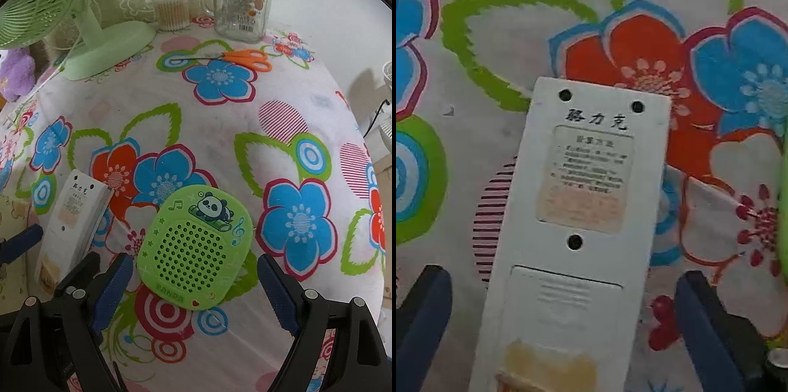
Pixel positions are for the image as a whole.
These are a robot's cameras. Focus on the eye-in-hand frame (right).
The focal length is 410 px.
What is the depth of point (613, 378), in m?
0.103
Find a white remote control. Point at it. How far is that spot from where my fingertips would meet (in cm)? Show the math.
Where the fingertips would meet: at (560, 273), depth ≈ 13.1 cm
White remote control: at (578, 208), depth ≈ 11.7 cm
Forward = object depth - fingertip depth = 11.7 - 13.1 = -1.4 cm
Right of the fingertips ≈ 0.5 cm
Down from the fingertips ≈ -2.3 cm
Distance = sqrt(forward^2 + right^2 + down^2) = sqrt((-1.4)^2 + 0.5^2 + (-2.3)^2) = 2.7 cm
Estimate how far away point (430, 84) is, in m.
0.154
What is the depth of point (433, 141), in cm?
14.7
